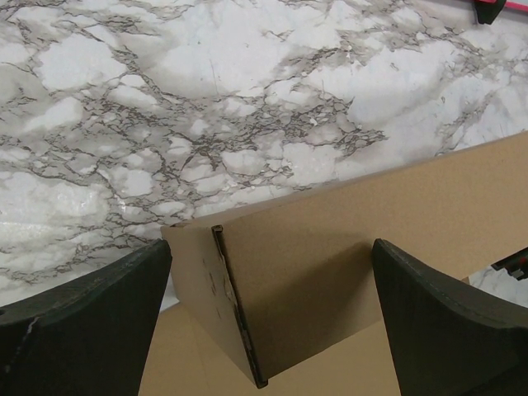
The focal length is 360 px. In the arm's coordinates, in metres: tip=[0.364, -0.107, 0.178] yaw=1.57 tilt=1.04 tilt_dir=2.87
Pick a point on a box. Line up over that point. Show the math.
Box: pixel (272, 275)
Where the gripper would land: (269, 247)
Gap right in the image ≈ -0.006 m
Gap up in the image ≈ -0.010 m
Image right, in the arm's axes = (cos(yaw), sin(yaw)) = (cos(1.57), sin(1.57)) = (0.001, 1.000)
Image up, in the arm's axes = (-sin(yaw), cos(yaw)) = (-1.000, 0.001)
Move = gap right × image right + gap up × image up = -0.006 × (0.001, 1.000) + (-0.010) × (-1.000, 0.001) = (0.010, -0.006) m
Goal = tip + move = (0.364, -0.107) + (0.010, -0.006) = (0.374, -0.113) m
Length of the move = √(0.010² + (-0.006)²) = 0.012 m
Already lined up (within 0.02 m)? 0.012 < 0.02, so yes
